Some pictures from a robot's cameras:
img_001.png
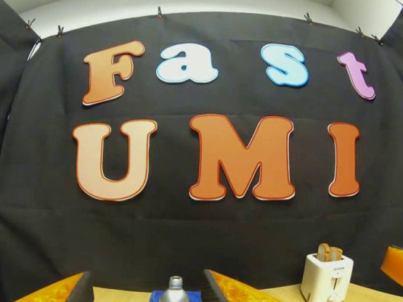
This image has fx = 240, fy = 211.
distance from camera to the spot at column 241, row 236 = 66 cm.
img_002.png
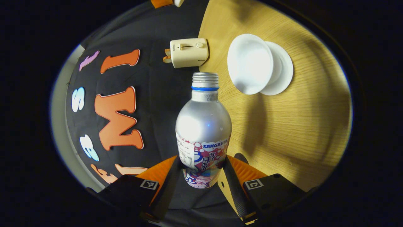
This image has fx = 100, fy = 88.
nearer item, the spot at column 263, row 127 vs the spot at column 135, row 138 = The spot at column 263, row 127.
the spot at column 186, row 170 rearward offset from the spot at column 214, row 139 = 3 cm.
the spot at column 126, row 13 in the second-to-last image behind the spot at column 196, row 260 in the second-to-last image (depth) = 47 cm.
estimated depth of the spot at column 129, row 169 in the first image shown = 69 cm.
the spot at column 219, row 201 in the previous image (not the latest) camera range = 68 cm.
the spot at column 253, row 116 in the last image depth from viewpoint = 17 cm.
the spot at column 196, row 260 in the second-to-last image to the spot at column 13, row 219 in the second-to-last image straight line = 63 cm.
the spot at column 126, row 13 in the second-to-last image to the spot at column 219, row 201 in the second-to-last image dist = 127 cm.
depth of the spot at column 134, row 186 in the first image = 67 cm.
